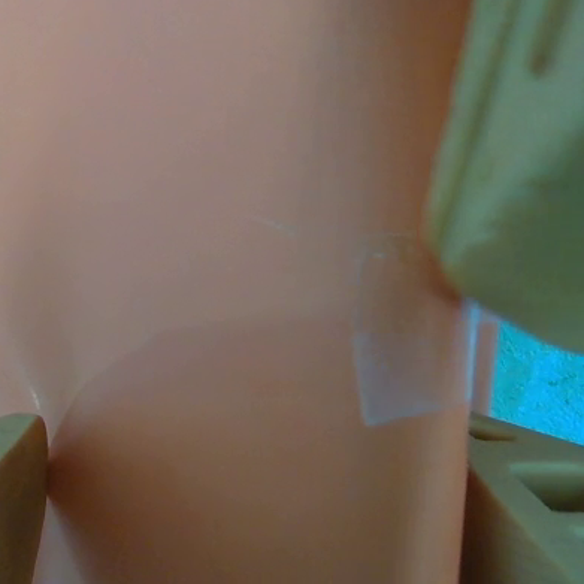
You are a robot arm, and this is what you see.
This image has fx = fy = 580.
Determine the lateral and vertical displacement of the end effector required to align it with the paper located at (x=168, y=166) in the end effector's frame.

Shift 0.009 meters left and 0.041 meters up.

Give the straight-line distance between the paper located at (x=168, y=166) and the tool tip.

My estimate: 0.044 meters.

